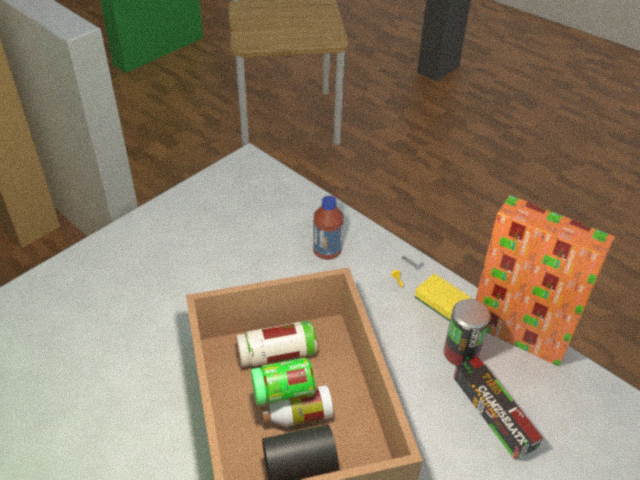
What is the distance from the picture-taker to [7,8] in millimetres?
2076

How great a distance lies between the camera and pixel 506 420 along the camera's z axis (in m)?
1.214

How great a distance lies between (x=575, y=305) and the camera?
1225 millimetres

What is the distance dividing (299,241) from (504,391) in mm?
538

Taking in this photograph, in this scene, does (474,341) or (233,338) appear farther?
(233,338)

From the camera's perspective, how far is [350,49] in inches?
141.30

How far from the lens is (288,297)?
1.340 metres

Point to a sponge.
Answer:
[439, 295]

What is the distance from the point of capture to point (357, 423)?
4.076ft

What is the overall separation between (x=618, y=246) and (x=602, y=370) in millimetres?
1438

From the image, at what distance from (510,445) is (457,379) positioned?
15.2 centimetres

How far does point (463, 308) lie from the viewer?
1274 millimetres

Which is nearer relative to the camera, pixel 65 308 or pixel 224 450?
pixel 224 450

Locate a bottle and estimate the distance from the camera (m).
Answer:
(300, 409), 1.204 m

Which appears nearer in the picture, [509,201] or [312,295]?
[509,201]

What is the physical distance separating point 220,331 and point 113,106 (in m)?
1.042

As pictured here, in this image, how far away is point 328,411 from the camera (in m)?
1.215

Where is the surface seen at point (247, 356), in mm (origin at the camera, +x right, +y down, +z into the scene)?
(-128, 205, 1282)

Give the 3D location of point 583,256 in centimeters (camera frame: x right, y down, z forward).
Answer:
(41.8, 2.6, 115.5)
